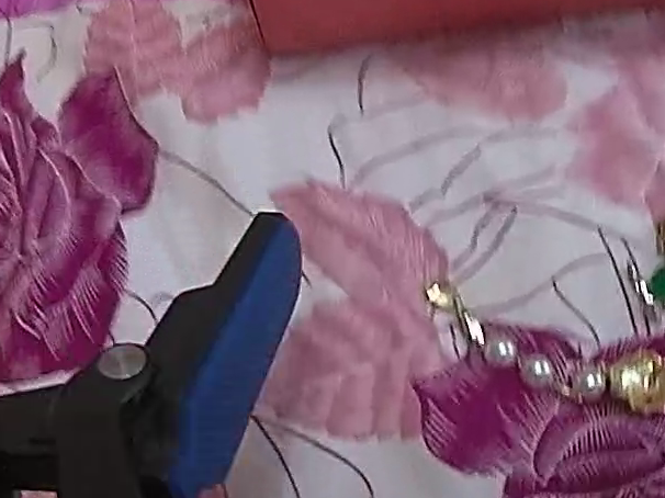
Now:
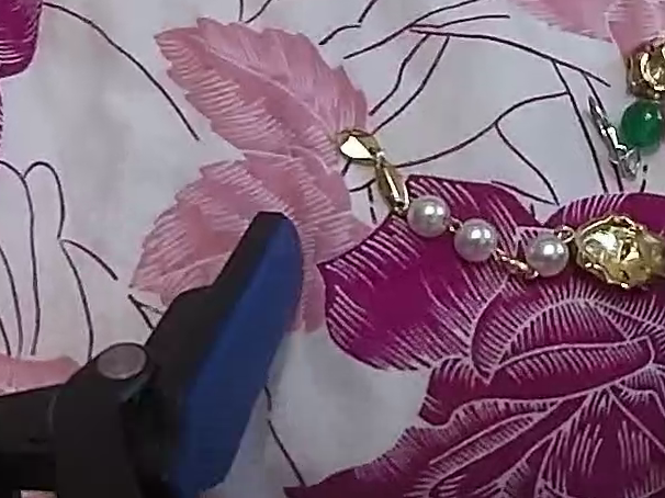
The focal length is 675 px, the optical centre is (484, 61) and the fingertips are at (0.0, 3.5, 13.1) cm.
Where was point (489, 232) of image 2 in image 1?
[546, 365]
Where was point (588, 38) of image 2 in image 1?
[627, 209]
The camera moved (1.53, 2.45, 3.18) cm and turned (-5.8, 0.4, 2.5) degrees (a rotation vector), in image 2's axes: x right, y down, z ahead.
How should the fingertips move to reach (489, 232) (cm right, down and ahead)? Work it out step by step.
Same point in image 1: (546, 365)
Lens distortion: too large to triangulate
Depth by eye: about 11.8 cm
Right of the camera = (x - centre x) * depth / focal length = (489 - 484) * 11.8 / 675 = 0.1 cm
Down from the camera = (y - centre y) * depth / focal length = (232 - 61) * 11.8 / 675 = 3.0 cm
Offset = (right, down, depth) - fingertips = (0.1, 3.0, 11.8) - (0.0, 3.5, 13.1) = (0.1, -0.5, -1.3) cm
Is that point where the fingertips would close? yes
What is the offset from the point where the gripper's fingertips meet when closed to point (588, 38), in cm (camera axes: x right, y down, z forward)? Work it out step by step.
Same point in image 1: (627, 209)
Lens distortion: small
With the camera's turn undone = (627, 209) rotated by (5.8, -0.4, -2.5) degrees = (625, 132)
Parallax in y = 132 - 38 = 94 px
Pixels from centre = 132 - 61 = 71 px
Depth = (focal length * move down - pixels from centre * move ahead) / parallax = (675 * 2.45 - 71 * 3.18) / 94 = (1653.75 - 225.78) / 94 = 1427.97 / 94 = 15.2 cm
Right of the camera = (x - centre x) * depth / focal length = (588 - 484) * 15.2 / 675 = 2.3 cm
Down from the camera = (y - centre y) * depth / focal length = (38 - 61) * 15.2 / 675 = -0.5 cm
Offset = (right, down, depth) - fingertips = (2.3, -0.5, 15.2) - (0.0, 3.5, 13.1) = (2.3, -4.0, 2.1) cm
Is that point where the fingertips would close? no
